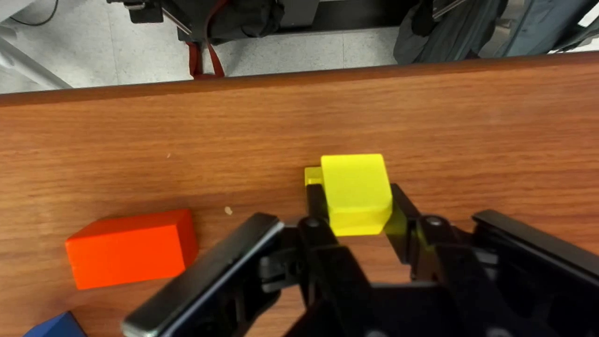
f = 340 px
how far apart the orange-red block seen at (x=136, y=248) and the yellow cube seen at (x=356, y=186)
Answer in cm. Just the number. 12.2
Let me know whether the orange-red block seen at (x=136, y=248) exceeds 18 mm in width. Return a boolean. True
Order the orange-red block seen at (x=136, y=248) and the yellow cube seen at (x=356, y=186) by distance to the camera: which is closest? yellow cube
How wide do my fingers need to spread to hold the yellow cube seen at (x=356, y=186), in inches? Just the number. 1.2
